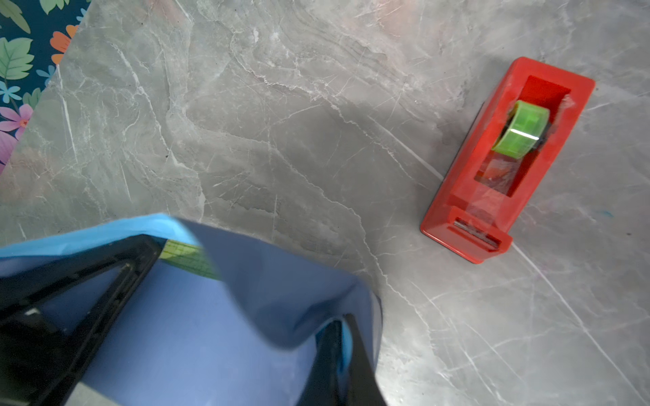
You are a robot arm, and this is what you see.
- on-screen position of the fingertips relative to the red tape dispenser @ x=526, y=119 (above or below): Below.
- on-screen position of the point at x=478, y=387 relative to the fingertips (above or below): Below.
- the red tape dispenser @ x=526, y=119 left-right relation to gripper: Right.
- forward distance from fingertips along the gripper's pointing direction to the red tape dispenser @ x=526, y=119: 4 inches.
